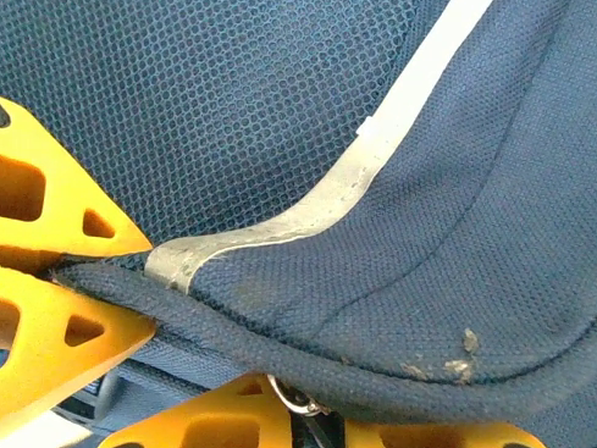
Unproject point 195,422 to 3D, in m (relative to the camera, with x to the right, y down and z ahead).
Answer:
(-0.015, 0.029, 0.071)

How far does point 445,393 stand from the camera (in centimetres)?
6.4

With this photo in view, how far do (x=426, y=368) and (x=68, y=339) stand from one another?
2.17 inches

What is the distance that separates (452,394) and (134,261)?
5.3 centimetres

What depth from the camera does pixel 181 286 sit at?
7.7cm

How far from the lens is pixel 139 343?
3.21 inches

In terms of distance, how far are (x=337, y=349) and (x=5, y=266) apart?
52 mm

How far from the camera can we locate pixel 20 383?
67 millimetres

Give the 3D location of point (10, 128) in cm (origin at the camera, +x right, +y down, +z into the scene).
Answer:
(-4.8, -1.6, 8.1)

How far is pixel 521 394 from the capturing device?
2.55 inches

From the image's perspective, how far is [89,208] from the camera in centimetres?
8.4

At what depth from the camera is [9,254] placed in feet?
0.240

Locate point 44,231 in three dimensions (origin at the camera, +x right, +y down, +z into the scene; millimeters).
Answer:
(-40, 1, 76)

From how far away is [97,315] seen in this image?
0.077 m

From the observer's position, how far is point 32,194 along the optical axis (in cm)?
8.4

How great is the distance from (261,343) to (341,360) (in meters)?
0.012

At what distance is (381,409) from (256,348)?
19 millimetres

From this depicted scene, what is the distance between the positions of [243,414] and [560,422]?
0.239 ft
